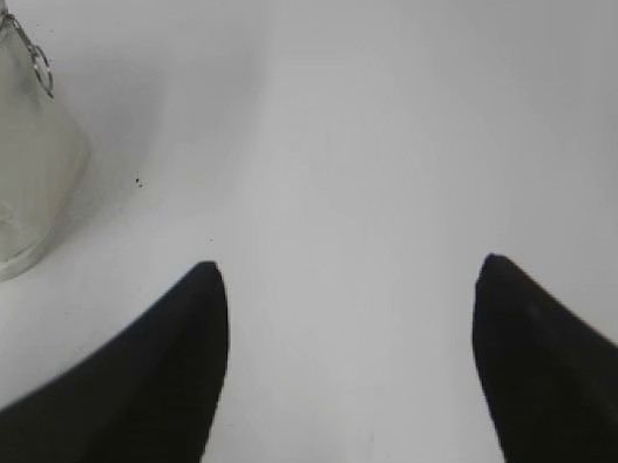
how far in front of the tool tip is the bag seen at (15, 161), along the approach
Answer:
22.5 centimeters or so.
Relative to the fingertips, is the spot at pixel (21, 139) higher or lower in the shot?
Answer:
The spot at pixel (21, 139) is higher in the shot.
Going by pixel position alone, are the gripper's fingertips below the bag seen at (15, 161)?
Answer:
Yes.
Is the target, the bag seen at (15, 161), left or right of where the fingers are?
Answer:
Left.
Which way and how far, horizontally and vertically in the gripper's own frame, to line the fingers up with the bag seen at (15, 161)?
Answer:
It's 19.5 centimeters left and 5.6 centimeters down.
